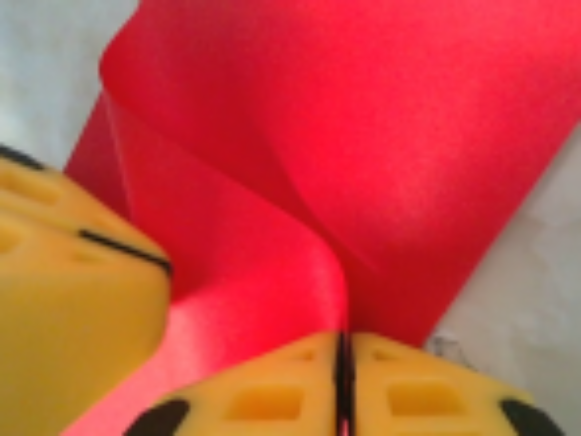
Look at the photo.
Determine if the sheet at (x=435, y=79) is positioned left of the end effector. No.
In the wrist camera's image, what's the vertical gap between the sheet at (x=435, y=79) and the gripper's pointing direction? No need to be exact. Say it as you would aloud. Up by five centimetres.
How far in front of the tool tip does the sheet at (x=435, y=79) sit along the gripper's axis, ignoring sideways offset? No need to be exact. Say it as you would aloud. One centimetre.
